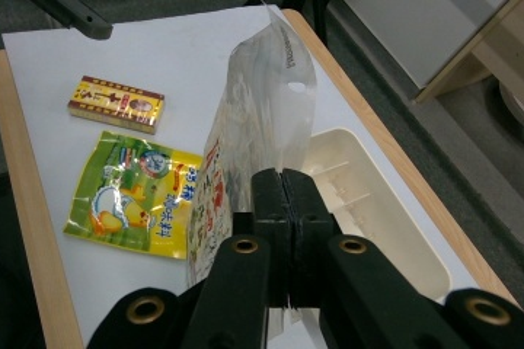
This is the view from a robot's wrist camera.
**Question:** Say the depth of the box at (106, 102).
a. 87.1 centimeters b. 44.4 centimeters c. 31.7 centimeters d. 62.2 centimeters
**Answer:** b

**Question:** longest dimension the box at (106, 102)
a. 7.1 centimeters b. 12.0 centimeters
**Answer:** b

